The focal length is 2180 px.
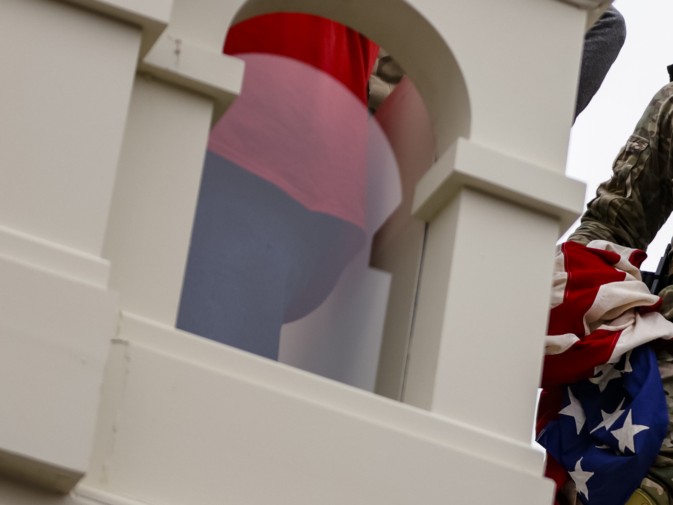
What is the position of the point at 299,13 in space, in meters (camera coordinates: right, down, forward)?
(-0.08, -0.51, 4.63)

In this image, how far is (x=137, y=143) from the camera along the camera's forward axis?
4.16m

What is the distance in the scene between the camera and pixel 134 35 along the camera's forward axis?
4.10 meters

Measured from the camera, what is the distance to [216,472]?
396cm

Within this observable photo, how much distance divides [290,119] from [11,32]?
0.69 metres

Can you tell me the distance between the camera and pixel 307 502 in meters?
4.01

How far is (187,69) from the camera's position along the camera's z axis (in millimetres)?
4192

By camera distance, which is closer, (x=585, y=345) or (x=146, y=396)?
(x=146, y=396)

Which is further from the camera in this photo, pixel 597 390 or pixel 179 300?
pixel 597 390

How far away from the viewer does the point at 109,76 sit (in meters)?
4.06

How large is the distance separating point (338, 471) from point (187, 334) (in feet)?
1.23

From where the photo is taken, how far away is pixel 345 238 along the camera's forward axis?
4505 millimetres

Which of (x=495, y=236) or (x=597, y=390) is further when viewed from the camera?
(x=597, y=390)

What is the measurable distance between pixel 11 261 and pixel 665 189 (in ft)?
7.84

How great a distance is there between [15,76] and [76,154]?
0.59 ft

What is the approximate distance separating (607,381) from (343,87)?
3.39ft

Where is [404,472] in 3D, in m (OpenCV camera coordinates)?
(0.13, 0.41, 4.09)

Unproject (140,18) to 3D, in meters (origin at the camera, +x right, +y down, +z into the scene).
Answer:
(-0.36, -0.43, 4.08)

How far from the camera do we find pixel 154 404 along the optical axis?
3.96 metres

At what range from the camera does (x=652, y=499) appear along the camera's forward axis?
5.07m

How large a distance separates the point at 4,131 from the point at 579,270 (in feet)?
5.98
